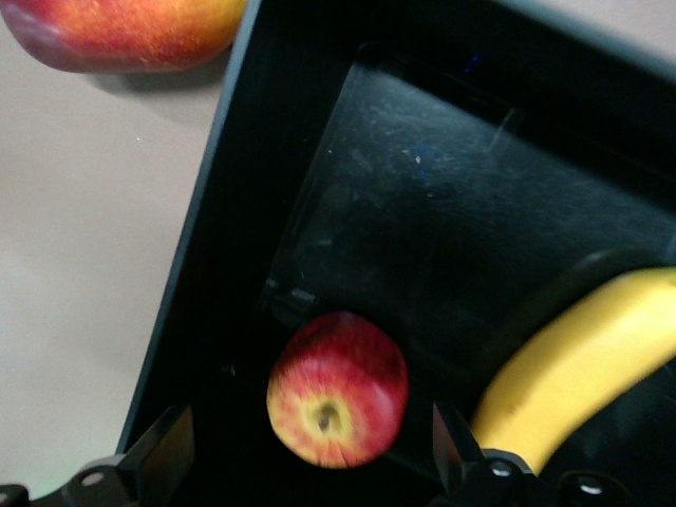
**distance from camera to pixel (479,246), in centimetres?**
Roughly 21.5 centimetres from the viewpoint.

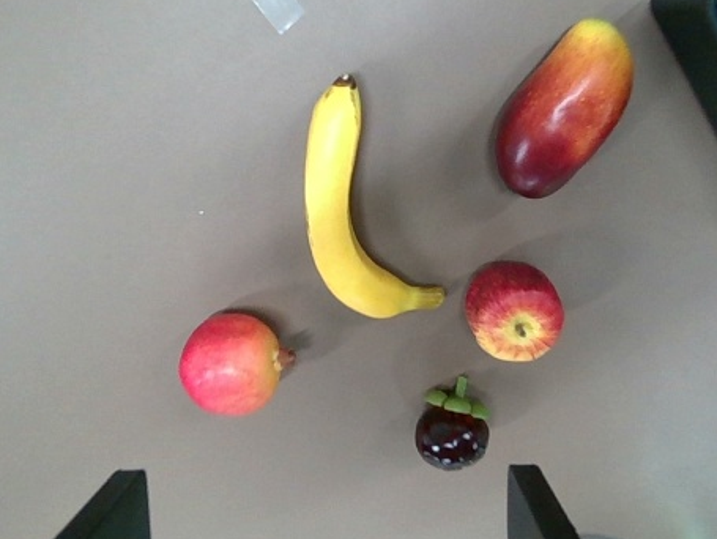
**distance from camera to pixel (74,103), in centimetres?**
Roughly 43.6 centimetres from the viewpoint.

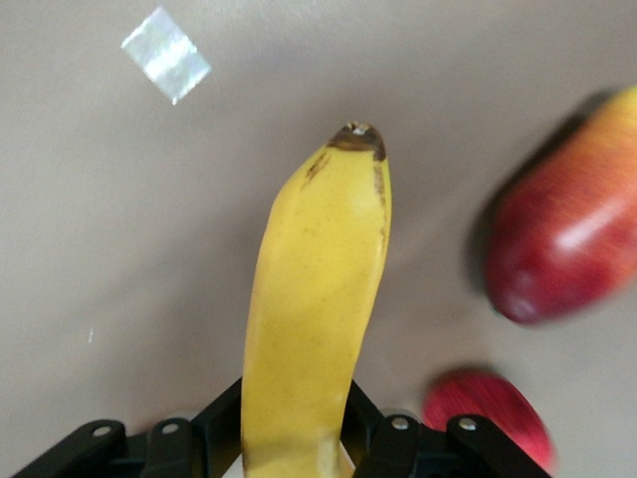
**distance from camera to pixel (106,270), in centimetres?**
Roughly 20.5 centimetres from the viewpoint.

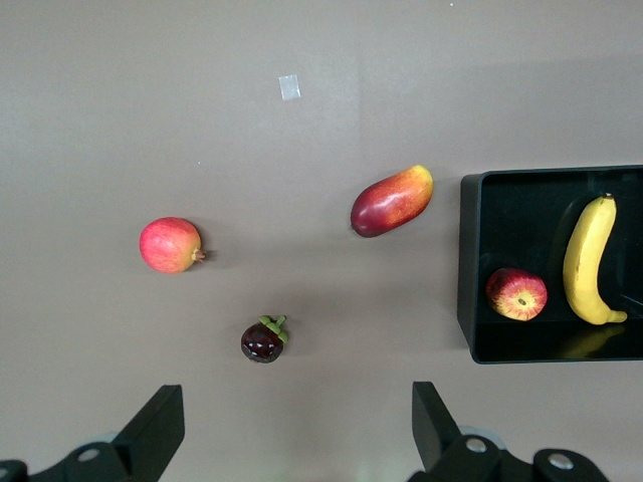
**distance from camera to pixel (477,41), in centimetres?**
Roughly 49.2 centimetres from the viewpoint.

